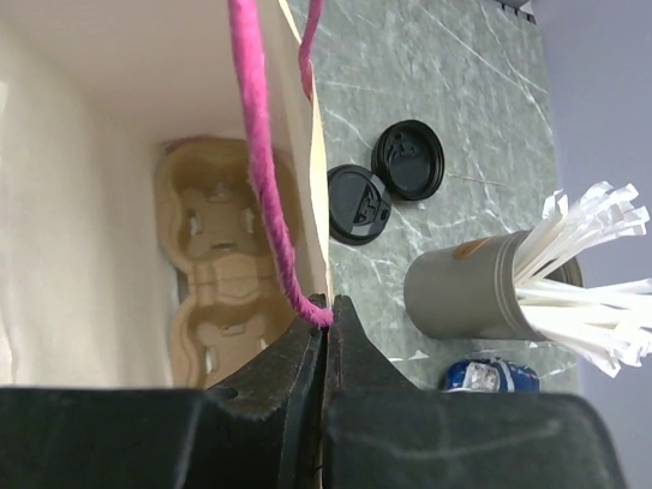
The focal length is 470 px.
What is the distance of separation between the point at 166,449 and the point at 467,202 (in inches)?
24.20

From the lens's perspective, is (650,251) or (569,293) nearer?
(569,293)

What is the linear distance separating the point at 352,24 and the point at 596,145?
38.8 cm

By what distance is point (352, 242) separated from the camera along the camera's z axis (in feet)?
1.679

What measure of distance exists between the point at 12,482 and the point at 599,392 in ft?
2.480

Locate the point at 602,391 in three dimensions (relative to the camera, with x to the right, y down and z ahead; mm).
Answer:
(385, 205, 636)

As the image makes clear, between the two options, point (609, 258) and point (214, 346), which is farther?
point (609, 258)

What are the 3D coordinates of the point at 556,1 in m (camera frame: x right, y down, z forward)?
(0.360, -0.379, 0.717)

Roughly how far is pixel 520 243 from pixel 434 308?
0.411 feet

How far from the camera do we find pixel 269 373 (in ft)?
0.281

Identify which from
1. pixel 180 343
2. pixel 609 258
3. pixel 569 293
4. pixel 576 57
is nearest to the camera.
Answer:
pixel 180 343

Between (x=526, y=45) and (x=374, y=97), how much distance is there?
332 millimetres

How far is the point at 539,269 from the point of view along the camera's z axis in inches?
16.95

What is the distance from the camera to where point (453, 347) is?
56.2cm

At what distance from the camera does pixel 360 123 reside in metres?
0.549

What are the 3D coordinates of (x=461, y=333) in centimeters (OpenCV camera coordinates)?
(14.5, 9.5, 49.7)

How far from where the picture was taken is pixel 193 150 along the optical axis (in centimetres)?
35.9

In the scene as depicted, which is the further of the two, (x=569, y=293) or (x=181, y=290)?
(x=569, y=293)

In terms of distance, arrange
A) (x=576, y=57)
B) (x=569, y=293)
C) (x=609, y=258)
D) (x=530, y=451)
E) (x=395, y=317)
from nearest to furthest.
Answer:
(x=530, y=451) < (x=569, y=293) < (x=395, y=317) < (x=609, y=258) < (x=576, y=57)

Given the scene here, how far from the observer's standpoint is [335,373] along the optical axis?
8.6 centimetres

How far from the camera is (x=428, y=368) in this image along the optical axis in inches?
21.26

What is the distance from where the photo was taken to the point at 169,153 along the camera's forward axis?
0.359m

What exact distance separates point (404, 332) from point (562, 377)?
0.283 metres
